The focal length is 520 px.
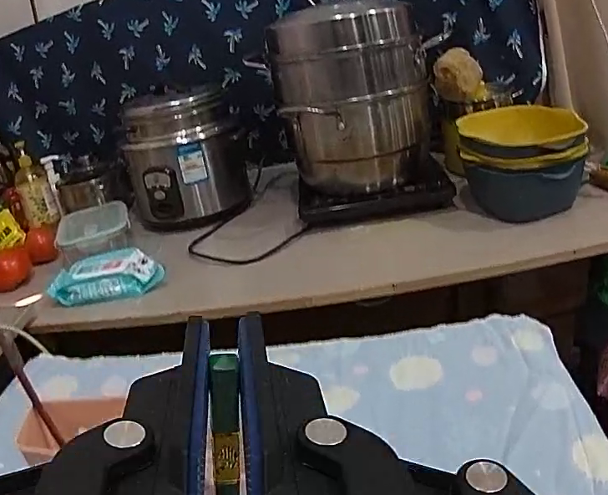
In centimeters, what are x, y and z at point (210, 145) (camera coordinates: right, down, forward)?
(-17.7, -19.4, 96.7)

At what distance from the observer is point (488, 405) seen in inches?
19.59

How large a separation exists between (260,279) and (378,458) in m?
0.71

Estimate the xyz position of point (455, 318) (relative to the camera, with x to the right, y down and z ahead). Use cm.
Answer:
(26.7, 12.5, 87.8)

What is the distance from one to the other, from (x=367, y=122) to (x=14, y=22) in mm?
1049

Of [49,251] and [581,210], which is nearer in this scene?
[581,210]

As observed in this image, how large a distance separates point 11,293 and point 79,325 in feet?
0.77

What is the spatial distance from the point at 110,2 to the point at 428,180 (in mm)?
838

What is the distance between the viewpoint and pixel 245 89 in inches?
46.54

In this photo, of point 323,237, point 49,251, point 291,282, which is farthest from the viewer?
point 49,251

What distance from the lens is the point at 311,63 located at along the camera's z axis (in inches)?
31.90

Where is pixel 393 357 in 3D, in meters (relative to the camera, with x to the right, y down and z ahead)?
(0.108, 0.129, 0.598)

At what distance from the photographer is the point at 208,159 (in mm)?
972

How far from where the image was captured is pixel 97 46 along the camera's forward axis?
1.12 m

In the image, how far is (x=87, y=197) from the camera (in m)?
1.13

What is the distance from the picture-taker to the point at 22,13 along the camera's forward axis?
116.8 cm

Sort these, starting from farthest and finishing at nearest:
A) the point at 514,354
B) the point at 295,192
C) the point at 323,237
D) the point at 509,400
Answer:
the point at 295,192
the point at 323,237
the point at 514,354
the point at 509,400

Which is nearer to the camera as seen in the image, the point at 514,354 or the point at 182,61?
the point at 514,354

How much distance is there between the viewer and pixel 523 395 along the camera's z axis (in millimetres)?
499

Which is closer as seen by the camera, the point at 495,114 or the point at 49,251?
the point at 495,114

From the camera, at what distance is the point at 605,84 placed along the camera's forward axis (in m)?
0.99

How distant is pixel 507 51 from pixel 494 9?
9.7 centimetres

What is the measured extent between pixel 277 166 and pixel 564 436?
1000mm
